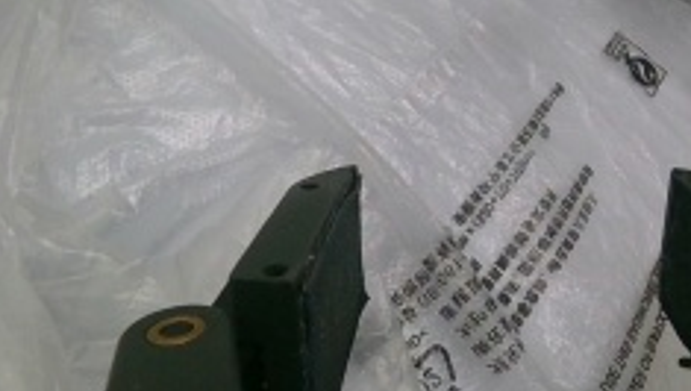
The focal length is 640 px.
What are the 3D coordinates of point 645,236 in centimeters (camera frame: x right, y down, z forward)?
(8.3, 1.1, 16.6)

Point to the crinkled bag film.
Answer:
(489, 122)

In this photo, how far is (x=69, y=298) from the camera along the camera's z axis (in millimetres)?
130

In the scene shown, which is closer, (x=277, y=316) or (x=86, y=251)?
(x=277, y=316)

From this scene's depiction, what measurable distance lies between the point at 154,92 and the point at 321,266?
0.087 m

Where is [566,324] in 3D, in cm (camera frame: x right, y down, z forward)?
(5.4, 3.2, 14.9)

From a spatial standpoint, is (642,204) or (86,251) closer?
(86,251)

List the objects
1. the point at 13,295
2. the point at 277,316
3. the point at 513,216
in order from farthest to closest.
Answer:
the point at 513,216 → the point at 13,295 → the point at 277,316

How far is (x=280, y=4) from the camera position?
172 mm

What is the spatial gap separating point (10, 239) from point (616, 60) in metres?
0.167

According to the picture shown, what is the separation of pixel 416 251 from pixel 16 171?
0.084m

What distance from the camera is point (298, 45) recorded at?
6.61 inches

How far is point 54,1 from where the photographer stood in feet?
0.517

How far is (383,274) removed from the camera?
145 millimetres

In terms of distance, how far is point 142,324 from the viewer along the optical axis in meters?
0.075

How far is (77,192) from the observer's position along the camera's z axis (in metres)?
0.139

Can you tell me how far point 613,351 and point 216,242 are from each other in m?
0.097

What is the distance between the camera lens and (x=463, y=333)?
5.60 inches
